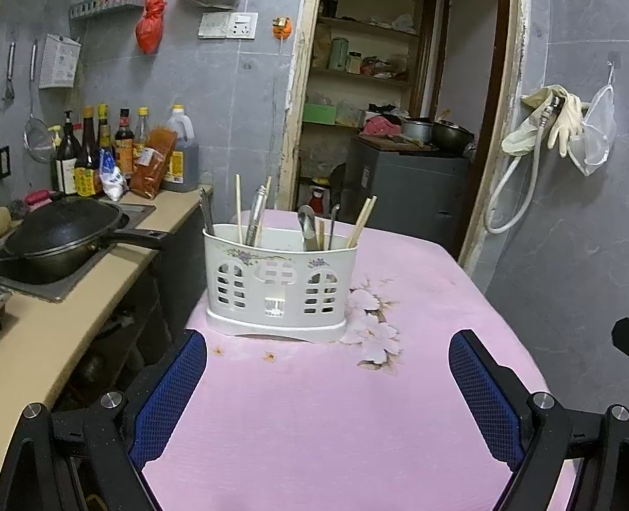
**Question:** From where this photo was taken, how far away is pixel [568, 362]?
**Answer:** approx. 655 mm

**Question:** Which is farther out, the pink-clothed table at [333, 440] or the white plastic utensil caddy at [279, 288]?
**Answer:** the white plastic utensil caddy

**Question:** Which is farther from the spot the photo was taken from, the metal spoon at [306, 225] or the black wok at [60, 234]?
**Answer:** the black wok

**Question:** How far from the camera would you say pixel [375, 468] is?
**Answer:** approx. 242 mm

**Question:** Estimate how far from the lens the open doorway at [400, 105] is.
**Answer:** approx. 2066 mm

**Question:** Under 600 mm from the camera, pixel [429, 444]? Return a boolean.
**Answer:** true

